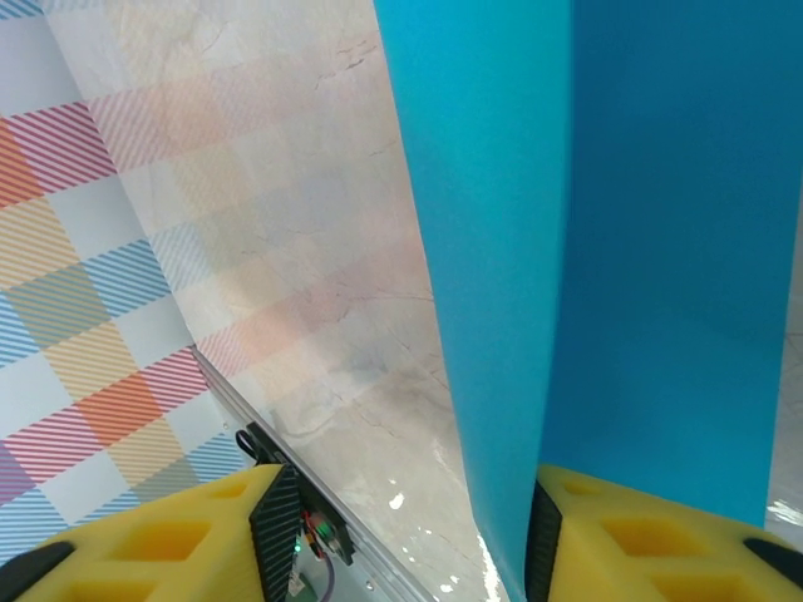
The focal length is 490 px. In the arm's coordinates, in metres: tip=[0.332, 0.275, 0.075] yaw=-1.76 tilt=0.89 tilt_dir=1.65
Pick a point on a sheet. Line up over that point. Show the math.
Sheet: at (665, 250)
Where the gripper would land: (581, 347)
Offset right in the image ≈ 0.009 m
Offset up in the image ≈ 0.031 m
Image right, in the arm's axes = (cos(yaw), sin(yaw)) = (cos(-1.76), sin(-1.76)) = (-0.188, -0.982)
Image up, in the arm's axes = (-sin(yaw), cos(yaw)) = (0.982, -0.188)
Move = offset right × image right + offset up × image up = 0.009 × (-0.188, -0.982) + 0.031 × (0.982, -0.188) = (0.029, -0.015) m
New position = tip + move = (0.332, 0.275) + (0.029, -0.015) = (0.361, 0.260) m
Distance to move = √(0.029² + (-0.015)²) = 0.033 m
Lined up already (within 0.02 m)? 0.033 ≥ 0.02, so no
